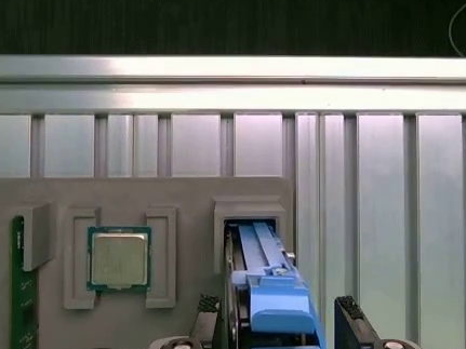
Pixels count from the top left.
### I need the width of the processor chip.
1) 0.020 m
2) 0.034 m
2

### Range to the processor chip?
1) 0.422 m
2) 0.141 m
3) 0.244 m
3

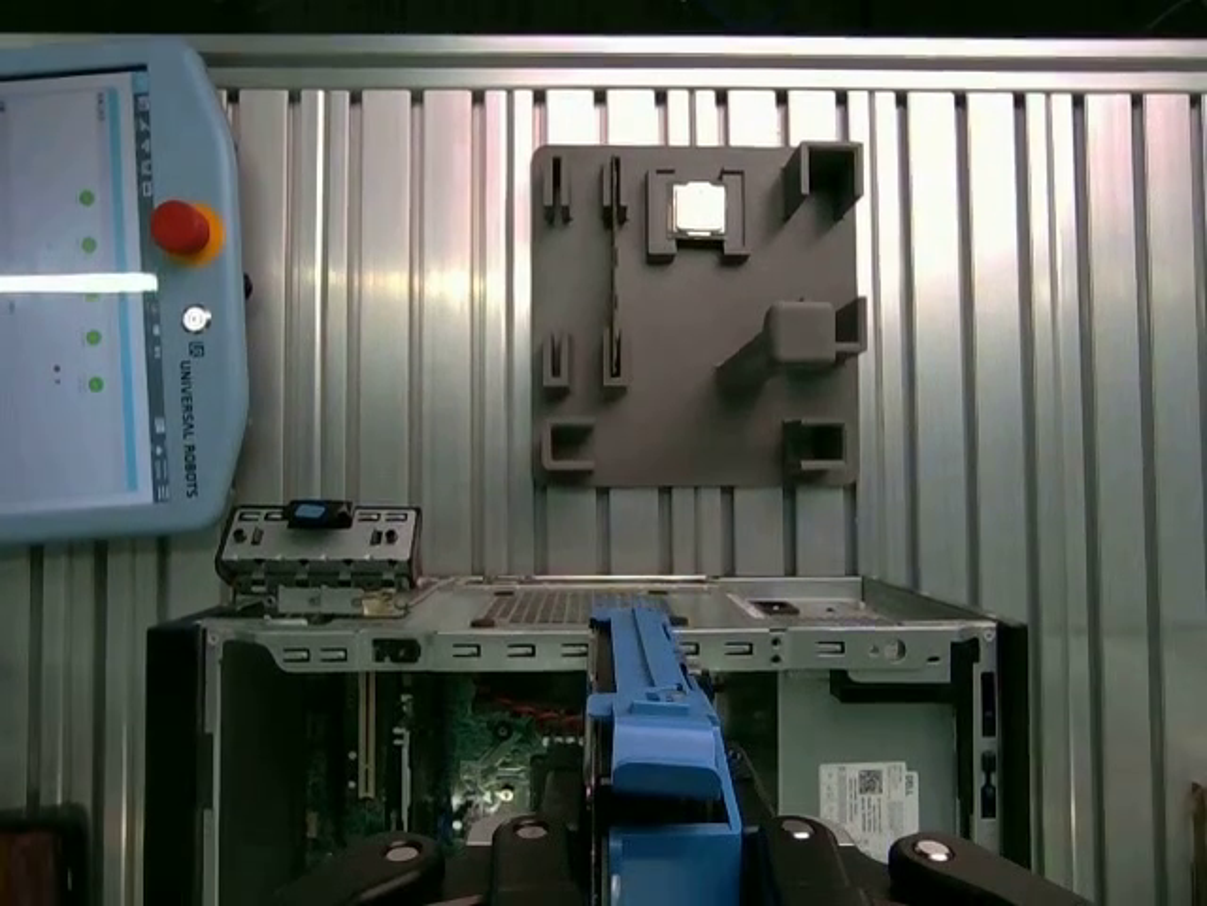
### I need the width of the grey holder plate.
1) 0.200 m
2) 1.783 m
3) 0.415 m
4) 0.860 m
1

### Range to the red button?
1) 0.412 m
2) 0.284 m
1

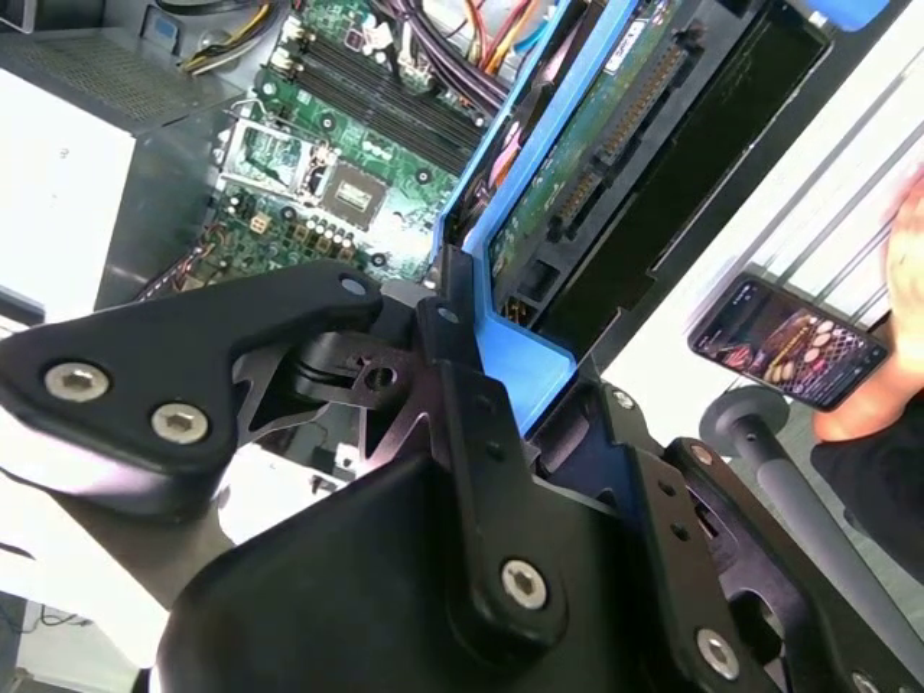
### I need the width of the phone.
1) 0.119 m
2) 0.035 m
3) 0.053 m
4) 0.079 m
4

### Range to the phone?
1) 0.752 m
2) 0.476 m
3) 1.188 m
4) 0.301 m
2

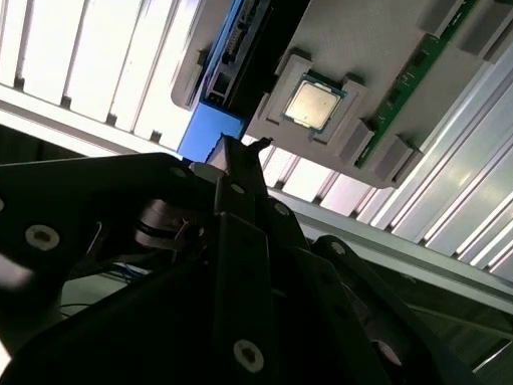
### Range to the processor chip?
1) 0.301 m
2) 0.143 m
1

